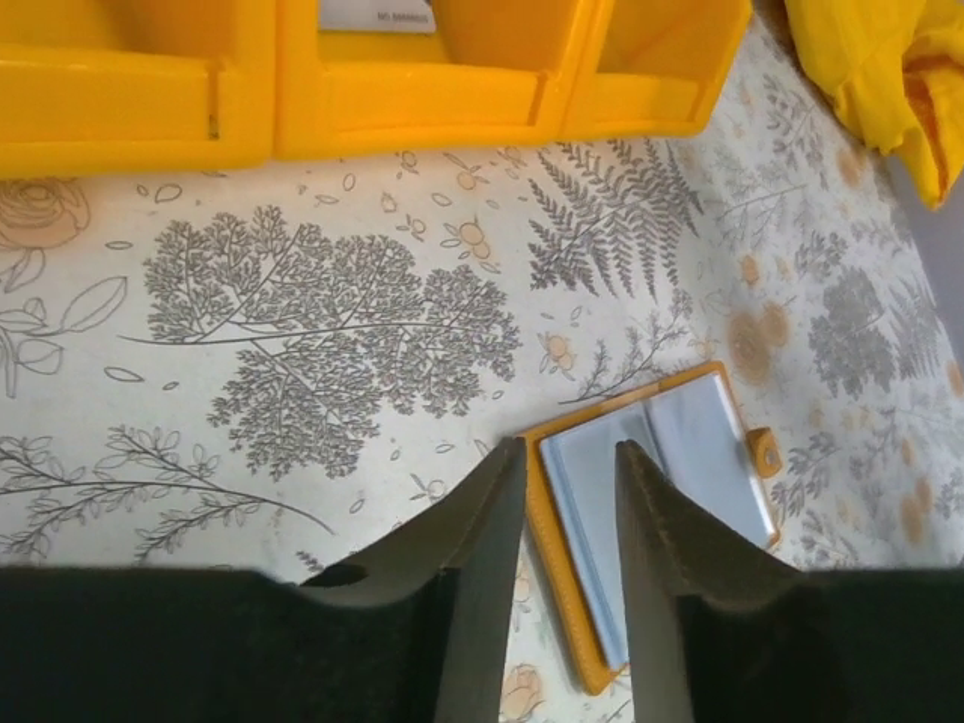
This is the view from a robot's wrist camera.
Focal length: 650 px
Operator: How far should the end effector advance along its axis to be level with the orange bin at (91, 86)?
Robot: 6.0 centimetres.
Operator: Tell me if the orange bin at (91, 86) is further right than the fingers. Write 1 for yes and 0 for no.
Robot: 0
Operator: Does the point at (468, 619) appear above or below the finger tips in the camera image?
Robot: Below.
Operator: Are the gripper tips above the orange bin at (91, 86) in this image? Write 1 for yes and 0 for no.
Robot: 0.
